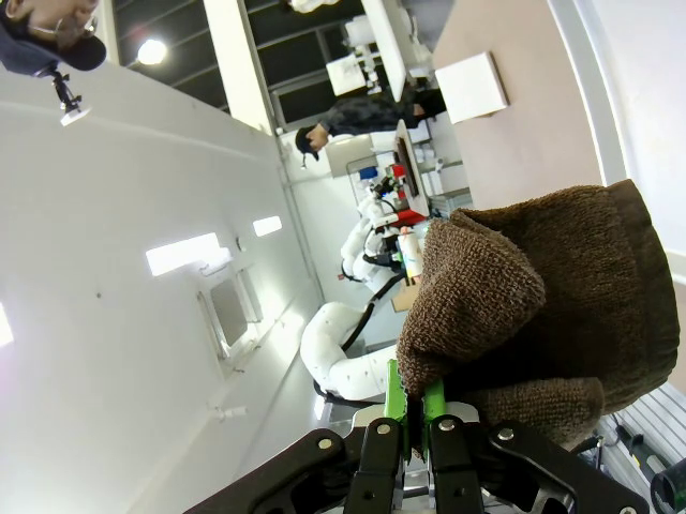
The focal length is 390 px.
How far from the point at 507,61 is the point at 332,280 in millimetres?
5820

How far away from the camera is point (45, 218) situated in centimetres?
154.3

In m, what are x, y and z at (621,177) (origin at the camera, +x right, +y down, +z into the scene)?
(0.294, -0.095, 0.323)

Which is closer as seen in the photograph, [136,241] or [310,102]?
[136,241]

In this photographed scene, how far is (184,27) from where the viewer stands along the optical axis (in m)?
5.590

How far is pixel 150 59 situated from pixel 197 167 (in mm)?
2235

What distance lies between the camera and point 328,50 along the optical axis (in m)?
5.855

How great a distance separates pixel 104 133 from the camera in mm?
2135

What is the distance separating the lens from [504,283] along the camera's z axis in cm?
11.1

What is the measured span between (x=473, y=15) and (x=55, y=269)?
6.392 ft

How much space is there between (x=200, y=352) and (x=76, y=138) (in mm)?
1703

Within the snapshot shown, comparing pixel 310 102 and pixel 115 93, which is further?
pixel 310 102

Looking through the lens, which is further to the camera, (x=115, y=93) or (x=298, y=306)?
(x=298, y=306)

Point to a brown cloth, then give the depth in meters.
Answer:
(536, 300), 0.111 meters

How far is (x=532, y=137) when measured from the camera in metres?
0.538

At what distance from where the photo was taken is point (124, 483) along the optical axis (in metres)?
1.559

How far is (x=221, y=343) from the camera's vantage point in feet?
9.747

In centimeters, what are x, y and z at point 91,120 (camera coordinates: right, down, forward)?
(-155.9, -94.3, 201.6)
